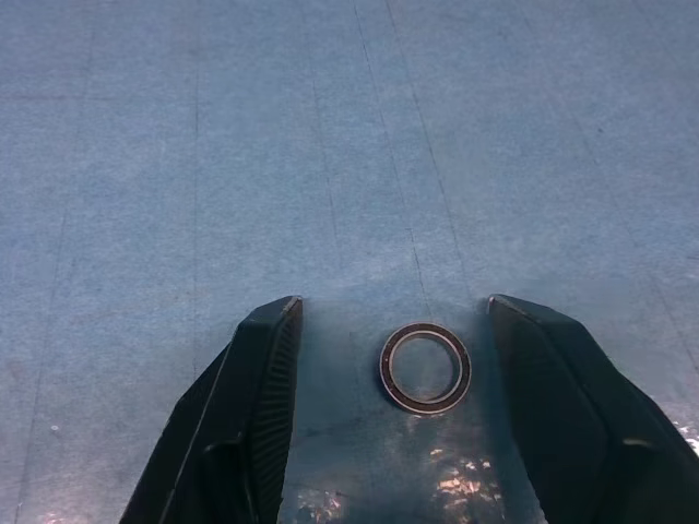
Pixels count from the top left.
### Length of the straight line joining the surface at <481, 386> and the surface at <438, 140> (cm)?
I'd say 7.4cm.

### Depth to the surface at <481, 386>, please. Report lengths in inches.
4.0in.

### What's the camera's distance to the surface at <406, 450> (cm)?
Around 9.5cm.

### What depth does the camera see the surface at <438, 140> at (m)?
Estimated at 0.132m.

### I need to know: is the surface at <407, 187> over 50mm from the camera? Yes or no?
yes

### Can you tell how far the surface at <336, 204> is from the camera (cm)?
That's 12.2cm.

